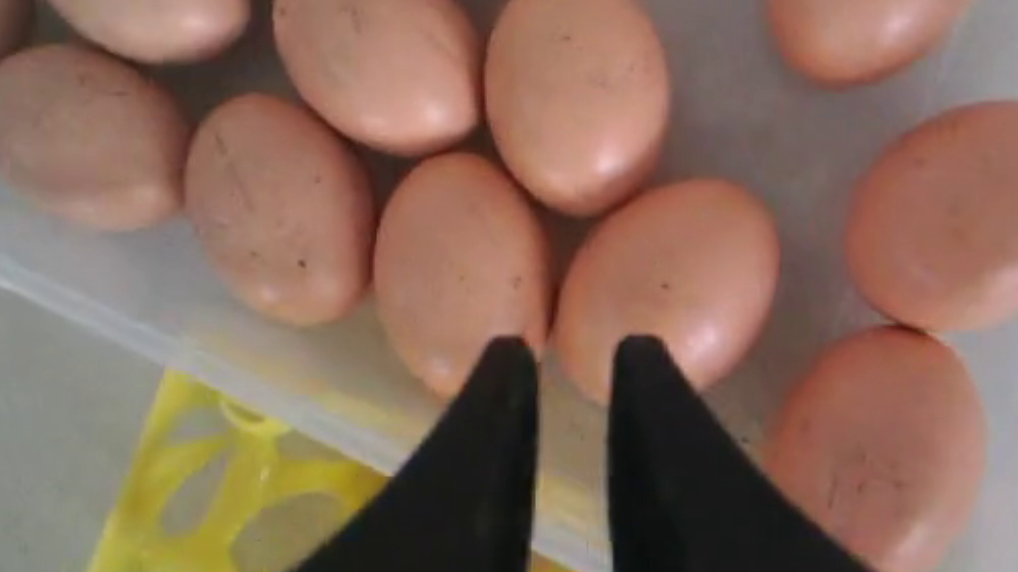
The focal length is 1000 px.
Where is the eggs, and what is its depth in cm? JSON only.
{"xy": [577, 88], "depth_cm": 20.9}
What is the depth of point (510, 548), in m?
0.09
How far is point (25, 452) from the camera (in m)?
0.28
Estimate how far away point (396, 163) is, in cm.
24.3
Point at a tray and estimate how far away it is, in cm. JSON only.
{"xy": [210, 408], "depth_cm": 24.0}
